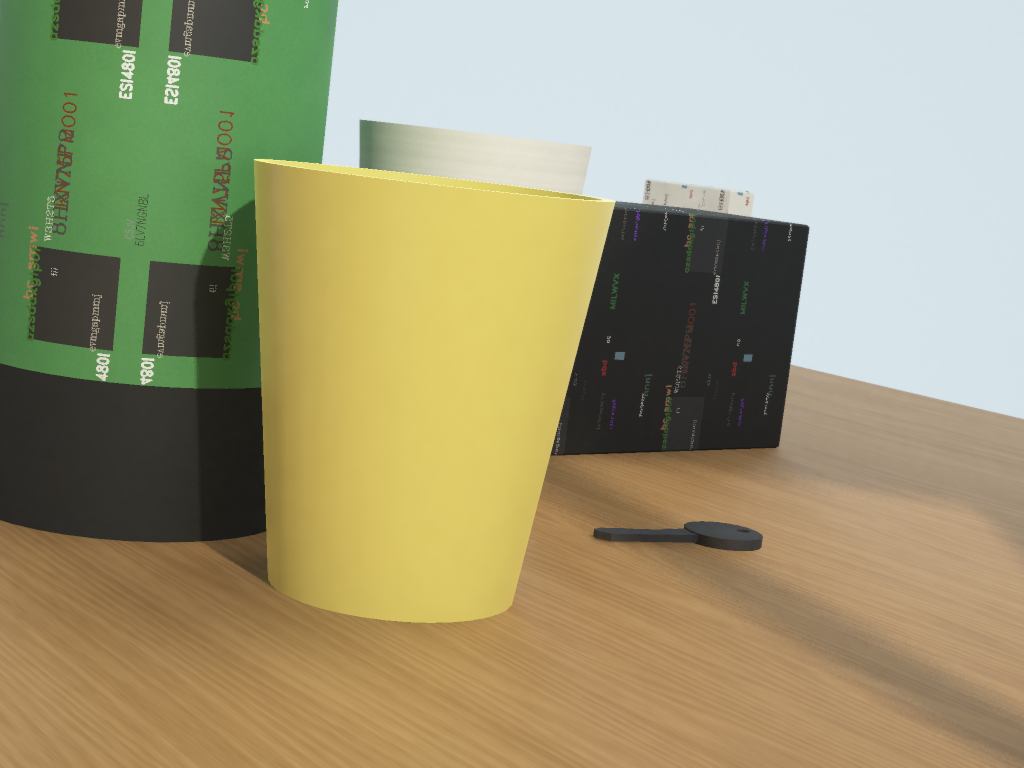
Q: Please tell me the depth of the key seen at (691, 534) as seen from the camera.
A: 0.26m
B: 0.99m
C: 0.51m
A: C
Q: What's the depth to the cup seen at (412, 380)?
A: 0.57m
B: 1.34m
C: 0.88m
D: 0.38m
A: D
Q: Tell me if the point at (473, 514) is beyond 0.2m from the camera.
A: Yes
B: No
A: A
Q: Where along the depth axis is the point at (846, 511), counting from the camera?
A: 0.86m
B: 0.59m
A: B
